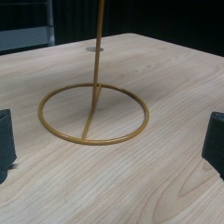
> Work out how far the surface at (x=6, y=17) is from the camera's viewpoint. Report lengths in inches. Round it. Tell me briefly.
Looking through the camera, the surface at (x=6, y=17) is about 67 inches away.
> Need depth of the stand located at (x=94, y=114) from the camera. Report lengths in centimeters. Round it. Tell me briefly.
The camera sees the stand located at (x=94, y=114) at a depth of 29 centimeters.
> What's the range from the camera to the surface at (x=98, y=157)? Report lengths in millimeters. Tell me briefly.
Relative to the camera, the surface at (x=98, y=157) sits at a depth of 218 millimeters.
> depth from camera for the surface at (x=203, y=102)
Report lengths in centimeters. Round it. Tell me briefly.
The estimated depth of the surface at (x=203, y=102) from the camera is 34 centimeters.
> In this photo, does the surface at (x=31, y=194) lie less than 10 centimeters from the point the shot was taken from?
Nope
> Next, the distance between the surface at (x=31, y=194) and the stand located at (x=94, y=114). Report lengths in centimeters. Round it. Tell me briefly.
The distance separating the surface at (x=31, y=194) and the stand located at (x=94, y=114) is roughly 14 centimeters.
